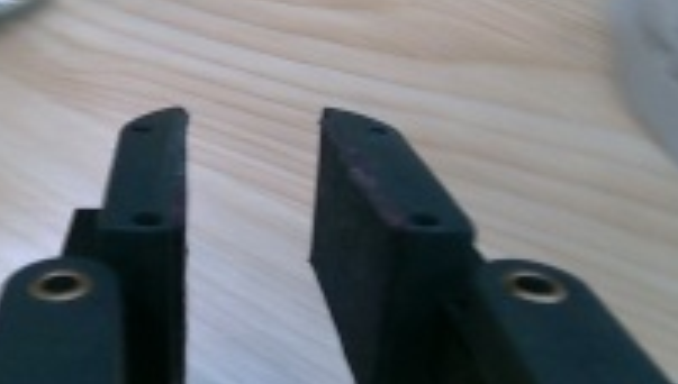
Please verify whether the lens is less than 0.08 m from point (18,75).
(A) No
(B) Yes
(A)
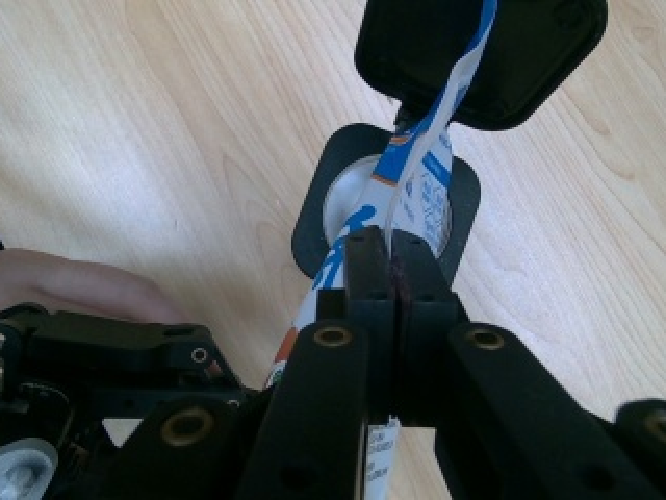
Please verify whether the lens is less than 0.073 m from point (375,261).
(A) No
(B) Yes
(A)
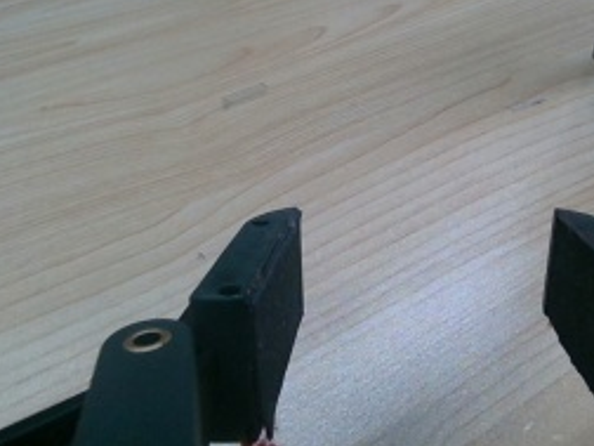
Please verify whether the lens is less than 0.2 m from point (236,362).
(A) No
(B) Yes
(B)
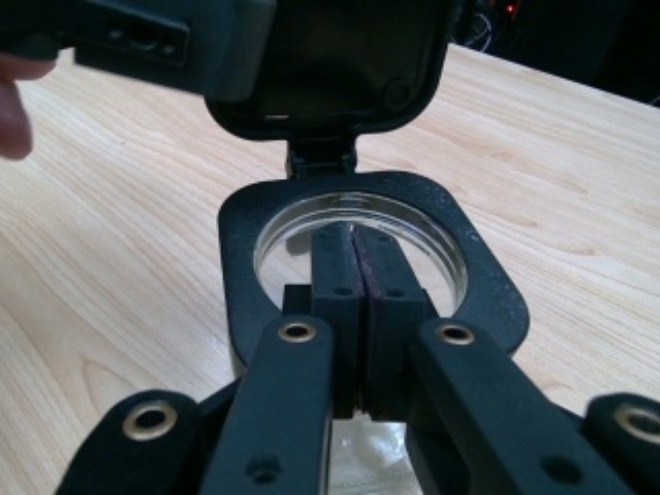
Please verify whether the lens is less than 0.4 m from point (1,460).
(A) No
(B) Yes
(B)
